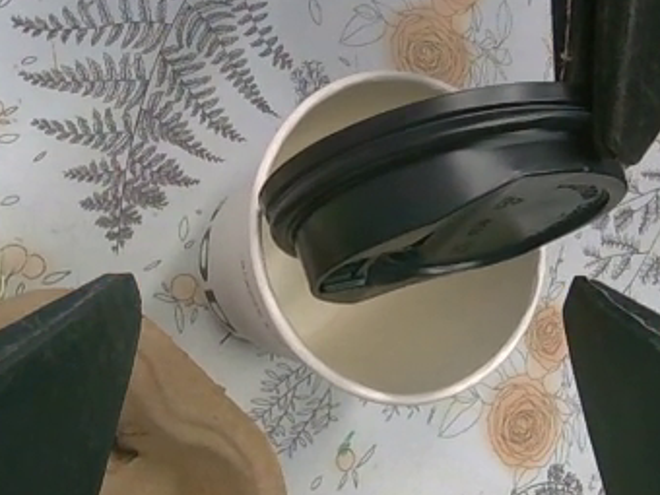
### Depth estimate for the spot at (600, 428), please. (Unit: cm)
It's 12.8 centimeters away.

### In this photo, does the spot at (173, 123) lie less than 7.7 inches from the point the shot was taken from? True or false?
false

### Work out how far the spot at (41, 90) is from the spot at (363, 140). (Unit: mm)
Estimated: 167 millimeters.

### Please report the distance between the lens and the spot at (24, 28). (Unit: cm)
I'd estimate 27.0 centimeters.

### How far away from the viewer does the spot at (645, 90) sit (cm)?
It's roughly 13.8 centimeters from the lens.

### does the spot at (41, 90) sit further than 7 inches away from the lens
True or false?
true

